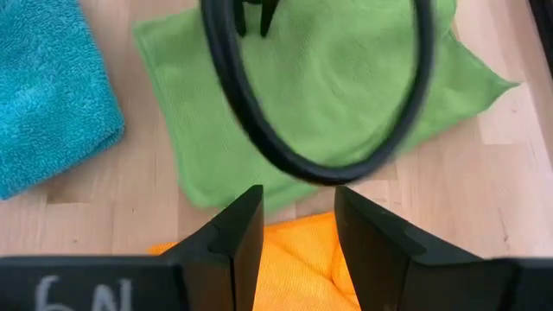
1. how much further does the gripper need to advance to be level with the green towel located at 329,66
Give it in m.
0.167
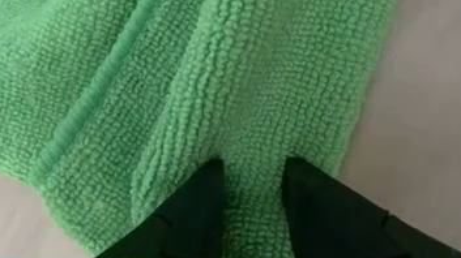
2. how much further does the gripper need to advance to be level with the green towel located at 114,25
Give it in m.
0.021
